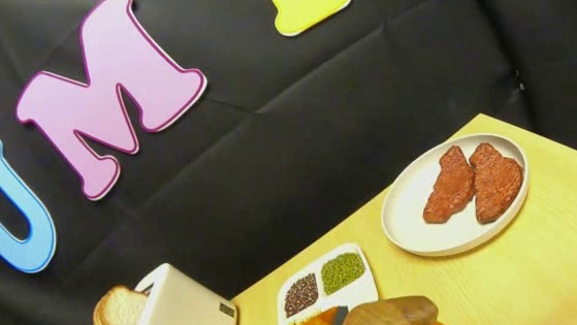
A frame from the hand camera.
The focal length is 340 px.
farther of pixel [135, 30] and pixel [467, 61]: Pixel [467, 61]
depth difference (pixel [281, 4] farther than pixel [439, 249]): 251mm
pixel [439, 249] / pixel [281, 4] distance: 543mm
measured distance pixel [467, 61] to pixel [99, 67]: 774mm
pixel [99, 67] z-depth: 541mm
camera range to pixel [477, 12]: 600mm
